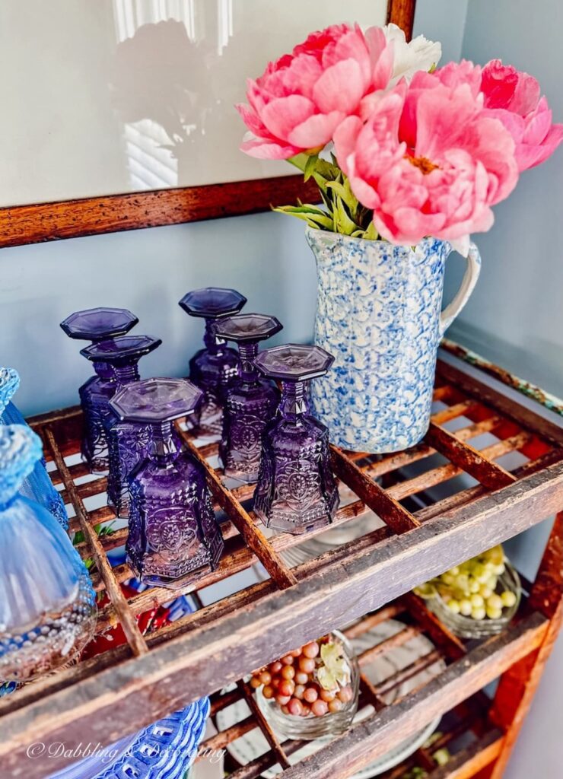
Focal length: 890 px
Q: Distance of the glass bowl near <313, 721> relative to the pink peony flower near <427, 161>?
a: 1310 mm
b: 5164 mm
c: 660 mm
d: 2601 mm
A: c
Q: The point at <313, 444> — depth?
a: 881 mm
b: 3895 mm
c: 419 mm
d: 1852 mm
A: a
Q: i need the depth for the point at <256, 23>
a: 947 mm
b: 1789 mm
A: a
Q: Need depth of the blue and white spongeware pitcher from the camera.
a: 896 mm
b: 572 mm
c: 365 mm
d: 1403 mm
A: a
Q: How far is the pink peony flower near <427, 161> from me, looking through this camera?
a: 761 mm
b: 1466 mm
c: 2824 mm
A: a
Q: Estimate the real-world distance between the point at <220, 198> and the point at <132, 289>.
a: 497 mm
b: 145 mm
c: 917 mm
d: 269 mm
A: b
Q: What distance separates the glass bowl near <313, 721> from the camera?
a: 1046 mm
b: 2151 mm
A: a
Q: Work out how far the point at <220, 198> is from the camera's viewpoint.
a: 1014 mm
b: 709 mm
c: 1450 mm
d: 495 mm
A: a
